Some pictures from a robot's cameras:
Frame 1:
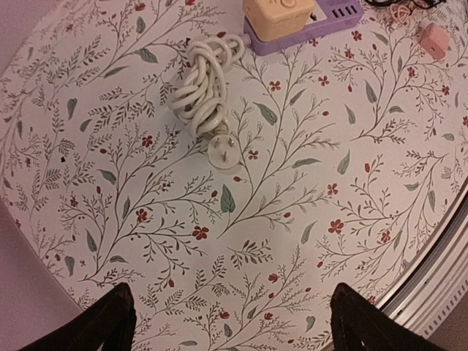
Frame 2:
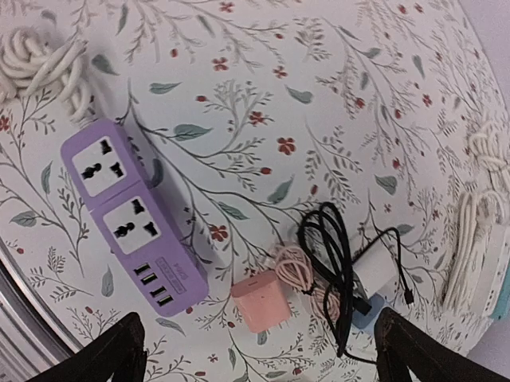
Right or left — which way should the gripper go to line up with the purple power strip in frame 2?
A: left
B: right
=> A
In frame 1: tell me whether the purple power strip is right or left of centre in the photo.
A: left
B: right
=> B
